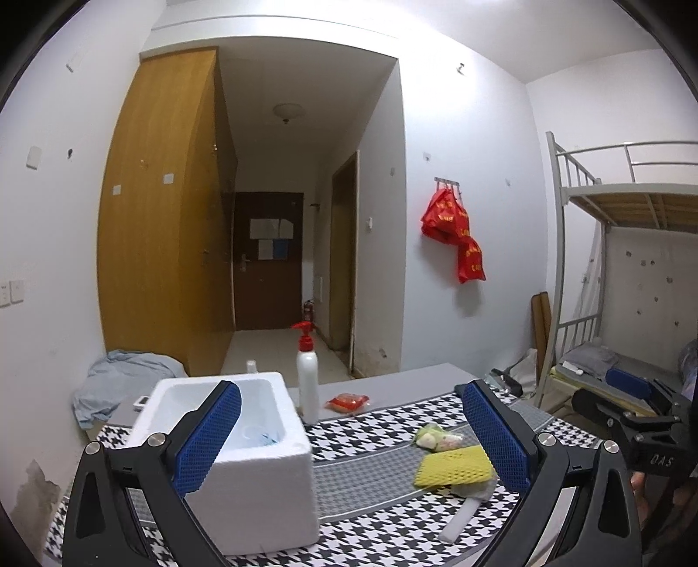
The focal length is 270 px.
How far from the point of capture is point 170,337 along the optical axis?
125.7cm

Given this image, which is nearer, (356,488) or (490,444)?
(490,444)

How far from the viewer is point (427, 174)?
1.485 m

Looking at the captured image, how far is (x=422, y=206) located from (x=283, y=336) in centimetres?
271.9

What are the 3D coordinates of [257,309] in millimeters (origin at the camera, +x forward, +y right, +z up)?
(3841, -1393, -88)

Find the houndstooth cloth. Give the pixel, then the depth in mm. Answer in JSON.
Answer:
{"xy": [371, 515], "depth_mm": 268}

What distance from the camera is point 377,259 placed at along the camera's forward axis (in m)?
1.905

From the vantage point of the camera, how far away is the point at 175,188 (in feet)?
3.727

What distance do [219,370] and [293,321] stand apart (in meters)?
1.890

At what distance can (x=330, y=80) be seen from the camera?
163.8 centimetres

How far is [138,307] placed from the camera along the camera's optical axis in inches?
45.89

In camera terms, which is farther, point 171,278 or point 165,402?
point 171,278

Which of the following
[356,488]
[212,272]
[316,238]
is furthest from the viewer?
[316,238]

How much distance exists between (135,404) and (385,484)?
1.801ft

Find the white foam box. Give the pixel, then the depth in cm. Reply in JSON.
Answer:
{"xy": [262, 458], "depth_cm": 17.9}

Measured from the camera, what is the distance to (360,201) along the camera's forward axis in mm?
2148

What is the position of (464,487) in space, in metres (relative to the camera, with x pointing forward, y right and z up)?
(0.282, 0.156, -0.254)

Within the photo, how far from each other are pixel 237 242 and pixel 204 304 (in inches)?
79.89

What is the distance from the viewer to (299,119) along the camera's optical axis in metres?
2.330
